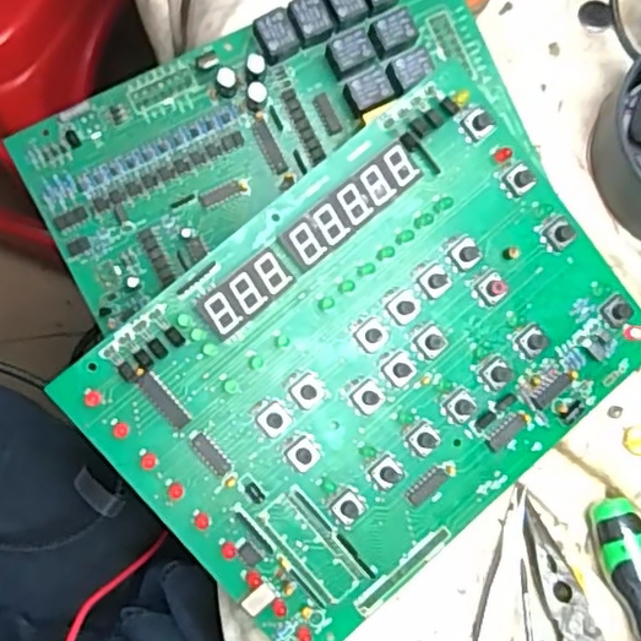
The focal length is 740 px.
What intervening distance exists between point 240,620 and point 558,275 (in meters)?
0.214

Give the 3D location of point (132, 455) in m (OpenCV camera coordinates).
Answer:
(-0.075, 0.055, 0.294)

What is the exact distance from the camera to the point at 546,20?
40.6 cm

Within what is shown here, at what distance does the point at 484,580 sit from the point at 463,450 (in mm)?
63

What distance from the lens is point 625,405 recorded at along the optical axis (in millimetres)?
355

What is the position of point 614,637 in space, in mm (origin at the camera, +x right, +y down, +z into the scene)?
(129, 139, 317)

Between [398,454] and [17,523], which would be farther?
[17,523]

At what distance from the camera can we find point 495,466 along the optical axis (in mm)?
319

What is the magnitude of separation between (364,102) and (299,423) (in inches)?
5.96

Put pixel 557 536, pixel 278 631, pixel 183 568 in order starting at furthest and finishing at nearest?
pixel 183 568 → pixel 557 536 → pixel 278 631

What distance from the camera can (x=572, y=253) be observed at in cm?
32.7

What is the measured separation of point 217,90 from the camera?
35.4 cm

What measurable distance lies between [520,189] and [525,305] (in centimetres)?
5.0

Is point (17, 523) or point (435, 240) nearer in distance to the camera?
point (435, 240)

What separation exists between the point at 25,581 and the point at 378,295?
11.90 inches

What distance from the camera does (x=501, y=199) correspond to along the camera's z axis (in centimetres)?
32.3

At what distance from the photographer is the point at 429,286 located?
314 millimetres

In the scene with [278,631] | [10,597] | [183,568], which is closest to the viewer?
[278,631]

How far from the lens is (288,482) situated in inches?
11.97

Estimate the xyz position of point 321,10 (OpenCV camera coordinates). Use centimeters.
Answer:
(0.1, -14.1, 34.4)

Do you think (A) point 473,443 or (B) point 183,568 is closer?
(A) point 473,443

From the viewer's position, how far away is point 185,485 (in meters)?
0.297

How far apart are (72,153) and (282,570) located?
0.213m
